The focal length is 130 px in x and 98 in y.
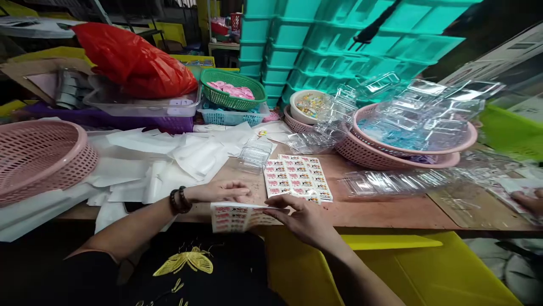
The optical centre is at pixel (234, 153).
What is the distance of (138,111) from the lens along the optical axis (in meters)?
0.40

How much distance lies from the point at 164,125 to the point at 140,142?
0.568 feet

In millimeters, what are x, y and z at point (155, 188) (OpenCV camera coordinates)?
(-220, 130, 377)

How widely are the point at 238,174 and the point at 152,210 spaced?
264 millimetres

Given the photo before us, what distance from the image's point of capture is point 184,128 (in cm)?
51.5

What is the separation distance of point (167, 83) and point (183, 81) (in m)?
0.07

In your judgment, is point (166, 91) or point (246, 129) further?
point (246, 129)

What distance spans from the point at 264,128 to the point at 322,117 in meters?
0.22

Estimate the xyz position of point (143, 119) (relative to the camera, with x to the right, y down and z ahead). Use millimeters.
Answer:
(-306, -150, 453)

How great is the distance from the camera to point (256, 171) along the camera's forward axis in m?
0.47

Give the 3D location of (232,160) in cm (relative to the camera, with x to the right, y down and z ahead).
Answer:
(-1.0, 3.1, 48.3)

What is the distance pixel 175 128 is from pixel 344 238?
655 mm

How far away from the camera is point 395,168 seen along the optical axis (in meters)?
0.45

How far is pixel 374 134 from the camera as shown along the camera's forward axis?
46.9 centimetres

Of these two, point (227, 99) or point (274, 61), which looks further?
point (274, 61)

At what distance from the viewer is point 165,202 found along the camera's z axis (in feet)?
0.86

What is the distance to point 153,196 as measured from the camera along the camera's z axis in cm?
36.6

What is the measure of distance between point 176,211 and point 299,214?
230 millimetres

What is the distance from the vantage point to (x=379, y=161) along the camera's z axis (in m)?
0.45

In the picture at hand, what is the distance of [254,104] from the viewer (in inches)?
20.62

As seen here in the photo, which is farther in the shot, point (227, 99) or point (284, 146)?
point (284, 146)
